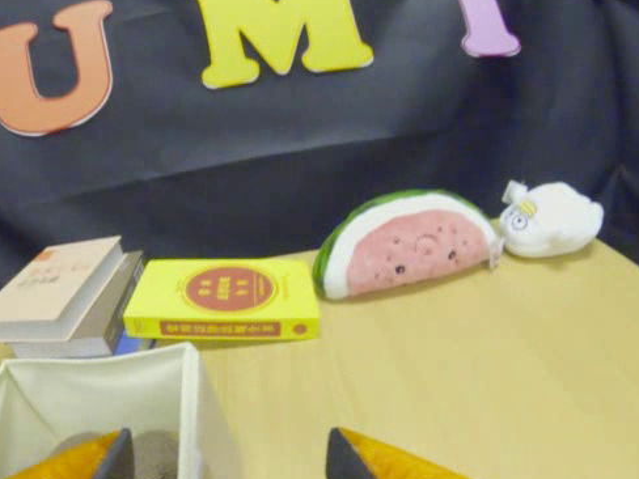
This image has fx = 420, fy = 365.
The actual distance between the yellow book at <224, 300> and the wooden table at <516, 389> is close to 0.403 m.
The watermelon-slice plush at <409, 242> is at a depth of 0.616 m.
Out of pixel <468, 17> and the yellow book at <224, 300>, closest to the camera is the yellow book at <224, 300>.
